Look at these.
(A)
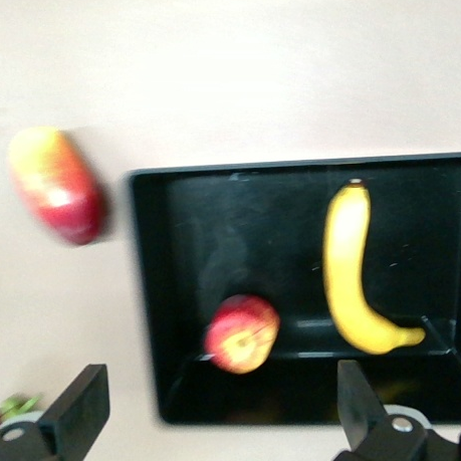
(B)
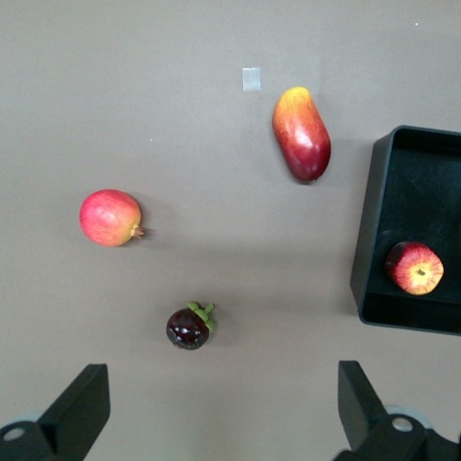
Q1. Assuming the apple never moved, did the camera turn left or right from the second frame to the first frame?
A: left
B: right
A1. B

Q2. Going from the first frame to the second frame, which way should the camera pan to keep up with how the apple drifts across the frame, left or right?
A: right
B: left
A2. A

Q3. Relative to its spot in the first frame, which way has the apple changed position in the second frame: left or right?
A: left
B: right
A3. B

